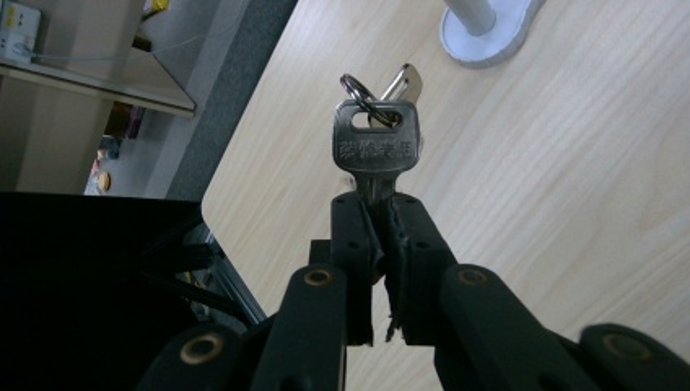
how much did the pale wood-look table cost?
i can't tell the table's price from a photo.
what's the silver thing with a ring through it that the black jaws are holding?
a key
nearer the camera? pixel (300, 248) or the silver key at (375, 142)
The silver key at (375, 142)
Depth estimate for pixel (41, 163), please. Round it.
1.39m
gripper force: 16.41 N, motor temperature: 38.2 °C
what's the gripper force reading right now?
16.41 N
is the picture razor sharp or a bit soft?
a bit soft
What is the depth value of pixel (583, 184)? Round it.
0.22m
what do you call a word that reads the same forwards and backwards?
a palindrome
